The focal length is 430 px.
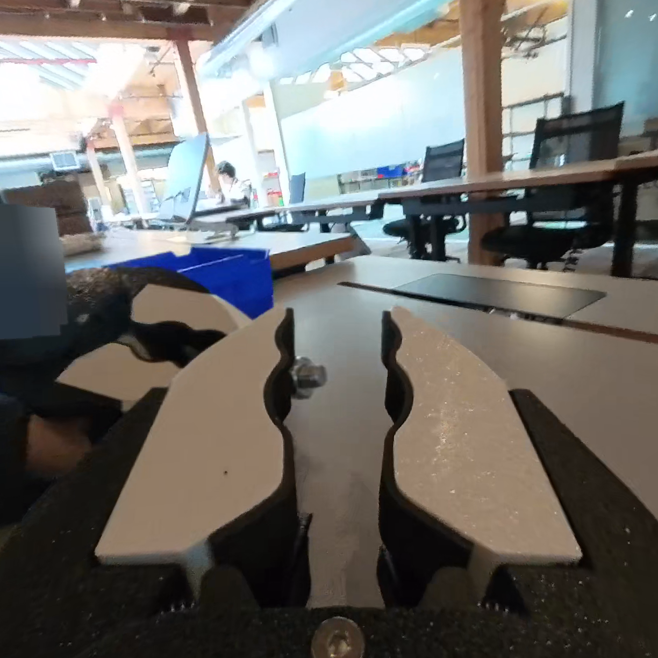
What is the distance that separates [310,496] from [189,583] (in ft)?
0.63

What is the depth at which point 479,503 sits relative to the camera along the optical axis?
0.218 feet

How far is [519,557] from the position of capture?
5.9 centimetres

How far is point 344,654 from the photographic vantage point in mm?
49

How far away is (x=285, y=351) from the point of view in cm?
12.1

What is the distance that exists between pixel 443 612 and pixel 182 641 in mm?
30

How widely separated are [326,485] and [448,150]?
3.55 m

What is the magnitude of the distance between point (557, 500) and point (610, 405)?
10.32 inches

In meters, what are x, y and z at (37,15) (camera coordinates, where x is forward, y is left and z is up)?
(4.927, 3.119, 3.356)

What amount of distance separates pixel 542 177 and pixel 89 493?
187.5 centimetres

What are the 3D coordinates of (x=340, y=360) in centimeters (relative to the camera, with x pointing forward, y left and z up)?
(42.1, -1.3, -3.2)

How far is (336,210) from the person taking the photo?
11.063ft

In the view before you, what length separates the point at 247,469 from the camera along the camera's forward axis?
0.07m

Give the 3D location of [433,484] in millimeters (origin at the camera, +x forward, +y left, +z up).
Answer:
(70, -18, -26)

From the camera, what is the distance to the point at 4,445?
25.8 cm

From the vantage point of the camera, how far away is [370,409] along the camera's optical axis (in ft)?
1.06

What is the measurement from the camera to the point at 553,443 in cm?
7.7
